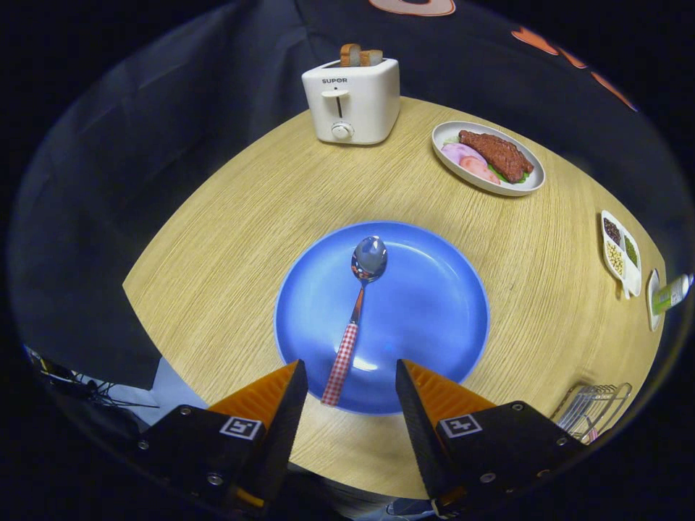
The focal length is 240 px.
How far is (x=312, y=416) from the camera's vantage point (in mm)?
190

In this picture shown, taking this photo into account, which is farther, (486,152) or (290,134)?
(290,134)

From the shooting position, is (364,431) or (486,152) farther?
(486,152)

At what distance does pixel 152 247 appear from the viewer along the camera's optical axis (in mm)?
327

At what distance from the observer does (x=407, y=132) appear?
1.233 ft

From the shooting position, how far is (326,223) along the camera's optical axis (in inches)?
11.71

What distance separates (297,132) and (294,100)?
1.555ft

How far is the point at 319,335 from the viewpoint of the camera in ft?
0.722

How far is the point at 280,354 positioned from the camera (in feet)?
0.635

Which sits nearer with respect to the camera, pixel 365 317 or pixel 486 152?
pixel 365 317

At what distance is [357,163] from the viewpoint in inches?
13.69

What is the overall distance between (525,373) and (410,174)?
1.114 ft

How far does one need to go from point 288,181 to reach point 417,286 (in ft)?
0.863

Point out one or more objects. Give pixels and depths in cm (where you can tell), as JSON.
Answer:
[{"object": "spoon", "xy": [356, 318], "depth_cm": 22.0}, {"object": "white toaster", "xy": [352, 101], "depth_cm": 26.5}, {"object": "wire cutlery holder", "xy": [591, 409]}, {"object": "small divided condiment dish", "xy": [620, 253]}, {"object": "blue plate", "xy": [432, 304], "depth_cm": 22.2}, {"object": "small bottle", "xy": [672, 293]}]

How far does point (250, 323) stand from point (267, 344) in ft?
0.119

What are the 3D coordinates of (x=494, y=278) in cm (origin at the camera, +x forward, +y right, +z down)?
(23.5, 16.8, 2.3)

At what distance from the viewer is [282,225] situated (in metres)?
0.305

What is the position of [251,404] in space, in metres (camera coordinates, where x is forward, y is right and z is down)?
(0.087, -0.047, 0.078)
